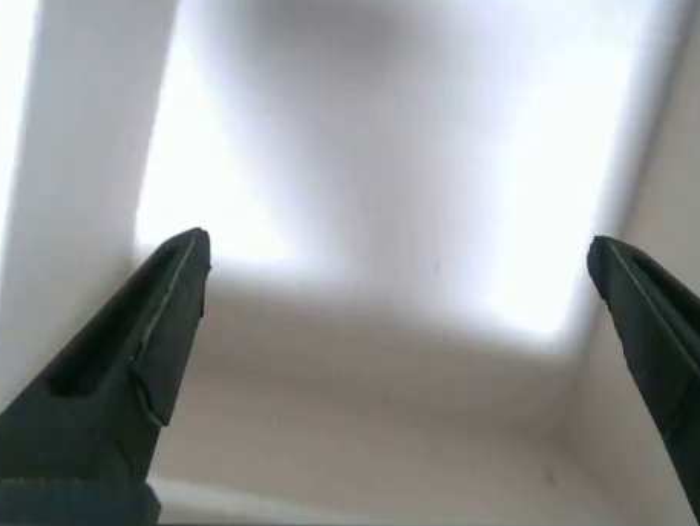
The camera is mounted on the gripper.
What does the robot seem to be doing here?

Reaching into an empty pale compartment

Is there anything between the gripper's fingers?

No, it's holding nothing

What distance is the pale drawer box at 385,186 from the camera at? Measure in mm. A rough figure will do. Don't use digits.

Three hundred forty-two millimetres.

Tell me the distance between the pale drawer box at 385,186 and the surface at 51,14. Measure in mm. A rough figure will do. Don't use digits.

Two hundred four millimetres.

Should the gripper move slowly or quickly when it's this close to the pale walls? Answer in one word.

Slowly

